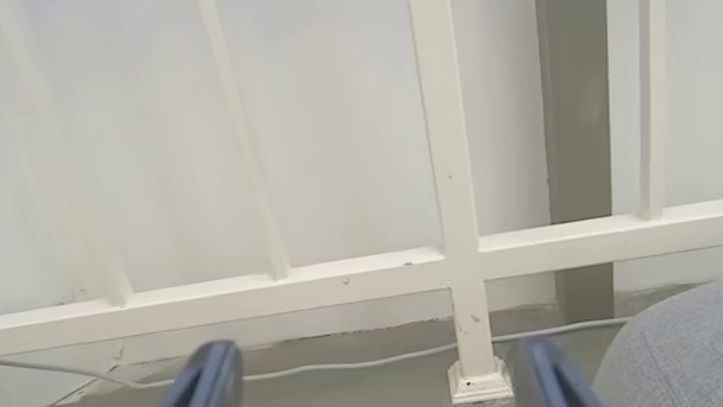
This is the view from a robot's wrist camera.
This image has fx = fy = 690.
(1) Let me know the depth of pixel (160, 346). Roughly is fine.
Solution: 104 cm.
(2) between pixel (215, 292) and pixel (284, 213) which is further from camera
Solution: Pixel (284, 213).
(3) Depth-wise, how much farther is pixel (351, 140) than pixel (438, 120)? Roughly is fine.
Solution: 26 cm.
